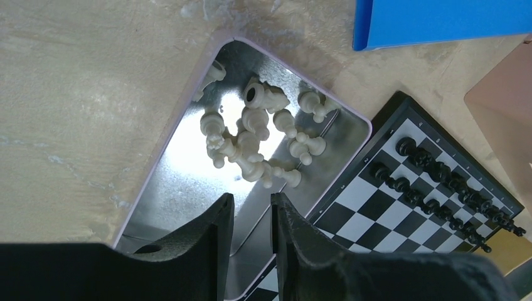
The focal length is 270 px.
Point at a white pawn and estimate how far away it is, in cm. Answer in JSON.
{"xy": [283, 118], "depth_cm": 20.3}
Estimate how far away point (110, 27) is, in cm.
15.7
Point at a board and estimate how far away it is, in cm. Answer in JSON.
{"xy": [362, 214], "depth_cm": 26.9}
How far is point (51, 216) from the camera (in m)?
0.206
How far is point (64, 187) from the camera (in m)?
0.197
